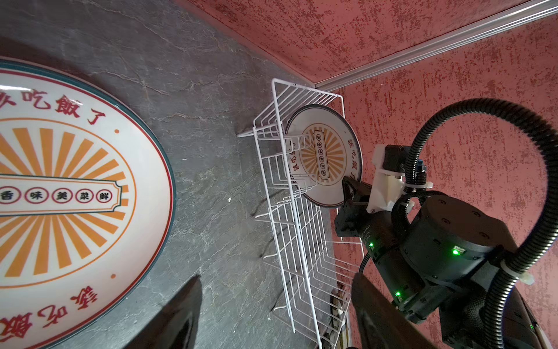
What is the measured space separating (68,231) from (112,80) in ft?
0.495

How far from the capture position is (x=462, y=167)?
55.0 cm

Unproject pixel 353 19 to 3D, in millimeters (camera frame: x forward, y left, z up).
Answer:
(409, -161, 301)

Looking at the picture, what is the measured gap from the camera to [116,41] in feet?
0.730

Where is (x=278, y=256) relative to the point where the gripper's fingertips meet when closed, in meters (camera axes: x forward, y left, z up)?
(0.265, -0.004, -0.090)

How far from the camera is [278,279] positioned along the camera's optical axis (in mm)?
431

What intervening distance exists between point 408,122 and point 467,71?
0.562 feet

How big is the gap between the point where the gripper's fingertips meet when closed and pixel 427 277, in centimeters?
18.0

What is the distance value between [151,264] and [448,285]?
0.298m

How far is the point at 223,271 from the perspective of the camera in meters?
0.314

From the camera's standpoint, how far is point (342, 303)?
0.687 metres

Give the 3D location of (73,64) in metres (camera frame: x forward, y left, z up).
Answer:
(0.194, 0.201, 0.101)

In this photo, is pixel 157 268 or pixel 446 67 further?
pixel 446 67

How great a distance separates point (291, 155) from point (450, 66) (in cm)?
52.1

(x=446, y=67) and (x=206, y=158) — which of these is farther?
(x=446, y=67)

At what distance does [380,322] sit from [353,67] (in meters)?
0.722

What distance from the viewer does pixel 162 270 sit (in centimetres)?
24.6

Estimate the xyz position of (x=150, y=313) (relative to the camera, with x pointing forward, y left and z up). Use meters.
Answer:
(0.232, 0.149, -0.154)

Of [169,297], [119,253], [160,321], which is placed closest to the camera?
[160,321]

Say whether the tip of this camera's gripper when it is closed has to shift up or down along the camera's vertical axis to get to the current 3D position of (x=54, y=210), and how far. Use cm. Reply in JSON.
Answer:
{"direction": "up", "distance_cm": 2.0}

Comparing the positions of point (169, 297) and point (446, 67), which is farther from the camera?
point (446, 67)

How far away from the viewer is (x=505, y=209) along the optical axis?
1.671 feet

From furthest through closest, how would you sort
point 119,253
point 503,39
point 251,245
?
point 503,39 > point 251,245 > point 119,253

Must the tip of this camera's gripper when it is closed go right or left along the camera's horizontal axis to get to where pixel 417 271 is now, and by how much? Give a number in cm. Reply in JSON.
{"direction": "right", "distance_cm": 14.1}

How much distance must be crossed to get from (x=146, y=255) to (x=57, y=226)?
75 millimetres

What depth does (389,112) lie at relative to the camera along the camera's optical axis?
2.093 ft

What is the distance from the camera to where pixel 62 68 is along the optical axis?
0.188 metres
